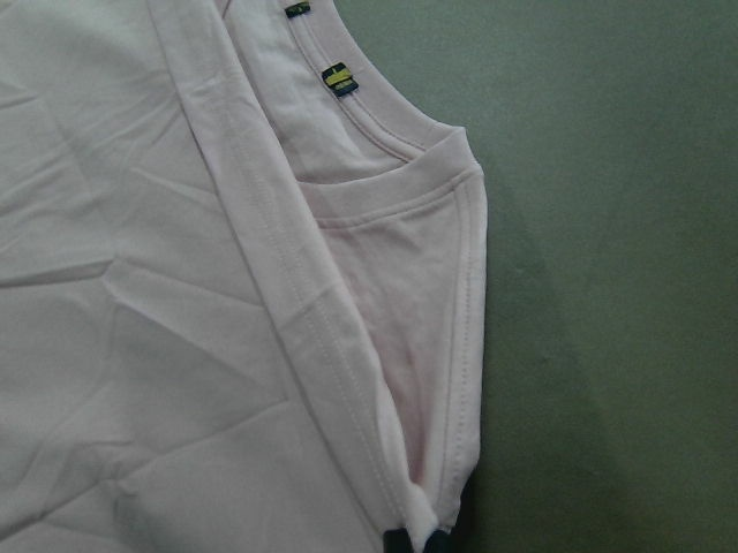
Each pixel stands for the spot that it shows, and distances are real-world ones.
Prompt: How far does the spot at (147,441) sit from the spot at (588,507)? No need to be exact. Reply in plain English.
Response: distance from the spot at (588,507) to the spot at (147,441) is roughly 17 cm

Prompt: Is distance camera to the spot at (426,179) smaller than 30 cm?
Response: Yes.

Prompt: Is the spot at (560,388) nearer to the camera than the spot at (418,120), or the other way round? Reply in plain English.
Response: Depth-wise, of the spot at (418,120) and the spot at (560,388), the nearer is the spot at (560,388).

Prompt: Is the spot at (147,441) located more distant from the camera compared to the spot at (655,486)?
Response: Yes.

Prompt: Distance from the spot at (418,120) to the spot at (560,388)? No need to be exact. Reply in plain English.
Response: In the real scene, the spot at (560,388) and the spot at (418,120) are separated by 13 cm, point to point.

